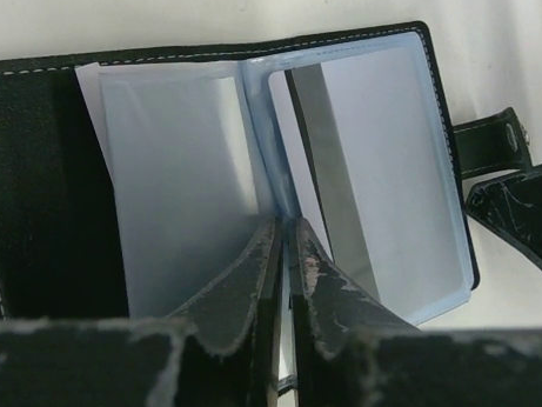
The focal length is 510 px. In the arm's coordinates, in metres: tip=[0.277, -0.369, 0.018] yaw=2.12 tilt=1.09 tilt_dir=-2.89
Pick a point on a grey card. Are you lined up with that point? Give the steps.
Grey card: at (332, 182)
Going straight down, the gripper lands at: (272, 229)
Gap right in the picture ≈ 0.013 m
Gap up in the picture ≈ 0.014 m
Picture right, in the arm's axes = (cos(yaw), sin(yaw)) = (cos(2.12), sin(2.12)) = (-0.522, 0.853)
Picture up, in the arm's axes = (-sin(yaw), cos(yaw)) = (-0.853, -0.522)
Move = gap right × picture right + gap up × picture up = 0.013 × (-0.522, 0.853) + 0.014 × (-0.853, -0.522) = (-0.019, 0.004) m
Goal = tip + move = (0.277, -0.369) + (-0.019, 0.004) = (0.258, -0.365) m
Distance to move = √((-0.019)² + 0.004²) = 0.019 m
Lined up (within 0.02 m)? 0.019 < 0.02, so yes
